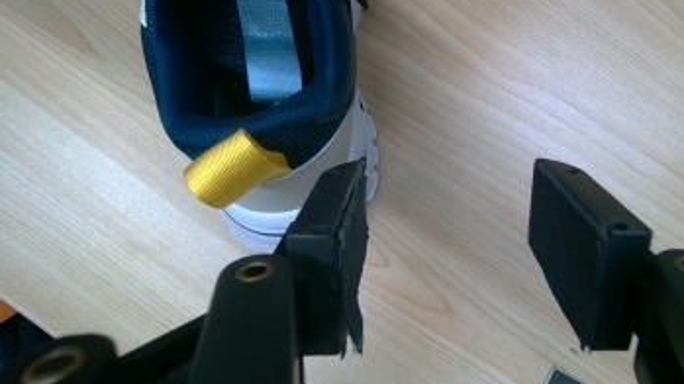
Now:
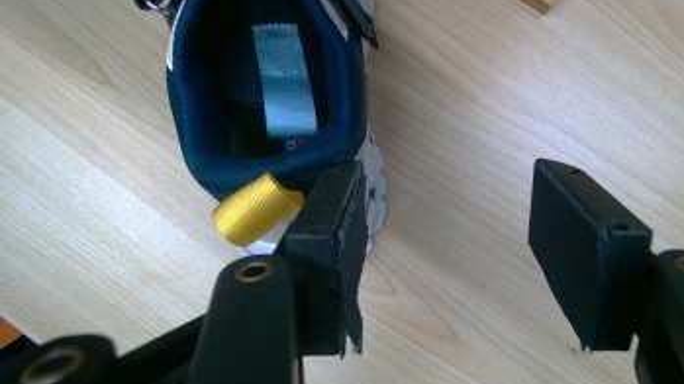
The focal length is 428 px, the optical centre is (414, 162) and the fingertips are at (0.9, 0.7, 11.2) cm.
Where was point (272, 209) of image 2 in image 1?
[249, 169]
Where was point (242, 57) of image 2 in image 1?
[223, 17]
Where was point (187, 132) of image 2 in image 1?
[163, 92]
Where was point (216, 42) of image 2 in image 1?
[195, 0]
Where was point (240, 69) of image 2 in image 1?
[221, 30]
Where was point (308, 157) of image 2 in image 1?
[288, 116]
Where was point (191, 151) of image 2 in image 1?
[167, 112]
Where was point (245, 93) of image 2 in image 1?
[228, 54]
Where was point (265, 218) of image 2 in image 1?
[241, 178]
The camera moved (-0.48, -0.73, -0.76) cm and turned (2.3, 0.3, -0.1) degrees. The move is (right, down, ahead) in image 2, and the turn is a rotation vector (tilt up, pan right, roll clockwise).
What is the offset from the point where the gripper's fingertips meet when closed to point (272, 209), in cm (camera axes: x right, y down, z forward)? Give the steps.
Same point in image 1: (249, 169)
Lens distortion: small
With the camera's turn undone = (249, 169) rotated by (-2.3, -0.3, 0.1) degrees = (246, 186)
Shift in x = 246 - 272 = -26 px
Pixels from centre = 246 - 414 = -168 px
Depth = (focal length · move right - pixels from centre · move ahead) / shift = (428 · (-0.48) - (-168) · (-0.76)) / (-26) = (-205.44 - 127.68) / (-26) = -333.12 / (-26) = 12.8 cm
Right of the camera = (x - centre x) · depth / focal length = (272 - 414) · 12.8 / 428 = -4.2 cm
Down from the camera = (y - centre y) · depth / focal length = (209 - 162) · 12.8 / 428 = 1.4 cm
From the fingertips = (right, down, depth) - fingertips = (-4.2, 1.4, 12.8) - (0.9, 0.7, 11.2) = (-5.1, 0.7, 1.6) cm
Between the fingers? no
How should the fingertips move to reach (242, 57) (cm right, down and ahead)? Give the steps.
Same point in image 1: (223, 17)
Lens distortion: small
With the camera's turn undone = (223, 17) rotated by (-2.3, -0.3, 0.1) degrees = (223, 35)
Shift in y = 35 - 57 = -22 px
Pixels from centre = 35 - 162 = -127 px
Depth = (focal length · move down - pixels from centre · move ahead) / shift = (428 · (-0.73) - (-127) · (-0.76)) / (-22) = (-312.44 - 96.52) / (-22) = -408.96 / (-22) = 18.6 cm
Right of the camera = (x - centre x) · depth / focal length = (242 - 414) · 18.6 / 428 = -7.5 cm
Down from the camera = (y - centre y) · depth / focal length = (57 - 162) · 18.6 / 428 = -4.6 cm
From the fingertips = (right, down, depth) - fingertips = (-7.5, -4.6, 18.6) - (0.9, 0.7, 11.2) = (-8.4, -5.3, 7.4) cm
Between the fingers? no
